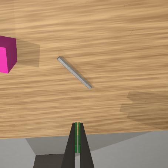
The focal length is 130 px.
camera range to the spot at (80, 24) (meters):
0.14
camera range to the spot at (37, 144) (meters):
1.54
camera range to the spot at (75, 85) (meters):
0.18
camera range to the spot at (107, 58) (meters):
0.16
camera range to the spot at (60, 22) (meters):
0.13
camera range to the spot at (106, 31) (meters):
0.14
